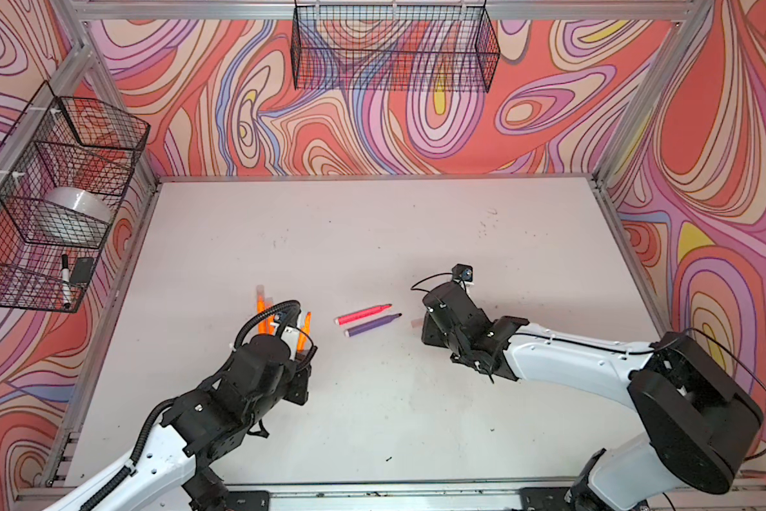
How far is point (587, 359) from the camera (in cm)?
53.6
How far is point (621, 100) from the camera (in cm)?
112.4
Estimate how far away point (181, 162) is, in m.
1.23
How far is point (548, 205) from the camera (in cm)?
120.3
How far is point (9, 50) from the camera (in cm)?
77.1
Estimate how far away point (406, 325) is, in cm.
96.1
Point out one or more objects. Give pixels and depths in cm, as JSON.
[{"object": "white tape roll", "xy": [79, 205], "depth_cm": 74.7}]
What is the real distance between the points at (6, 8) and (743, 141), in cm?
126.2
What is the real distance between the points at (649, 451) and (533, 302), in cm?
50.5
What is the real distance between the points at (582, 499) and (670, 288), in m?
0.57
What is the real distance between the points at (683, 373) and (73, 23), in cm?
113.0
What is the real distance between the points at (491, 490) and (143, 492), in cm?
55.4
